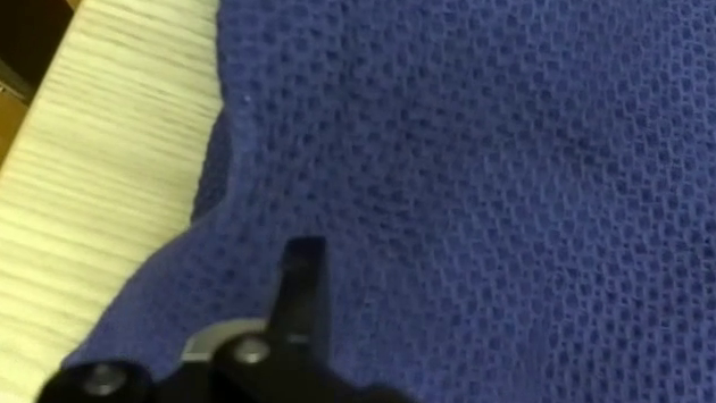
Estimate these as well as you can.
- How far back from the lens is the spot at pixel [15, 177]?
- approx. 10.1 in
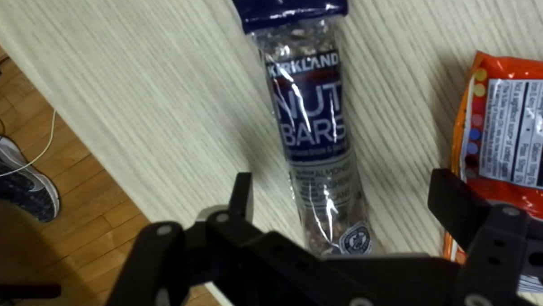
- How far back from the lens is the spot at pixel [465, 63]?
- approx. 5.9 in
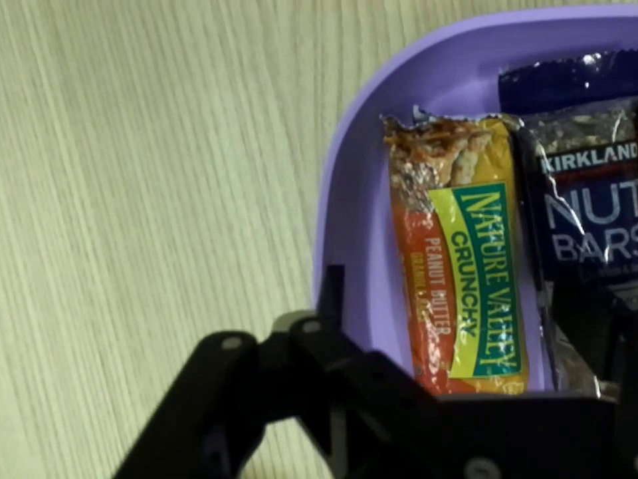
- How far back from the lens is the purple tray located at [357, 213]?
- approx. 7.5 in
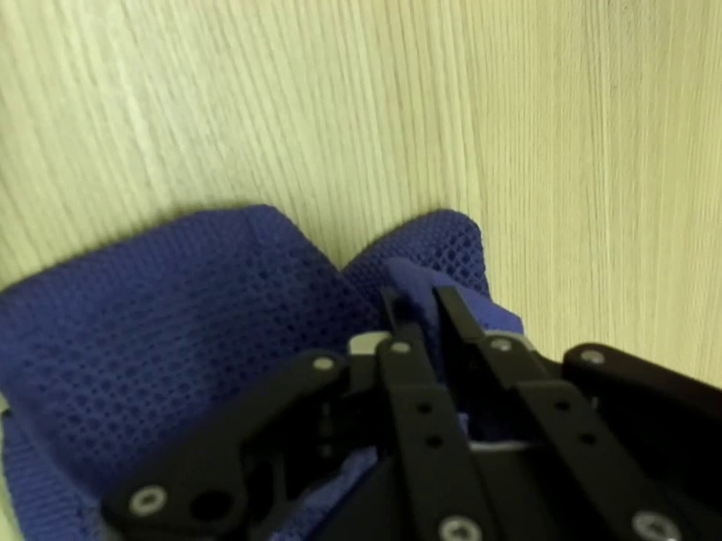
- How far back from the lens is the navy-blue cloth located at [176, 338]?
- approx. 6.6 in
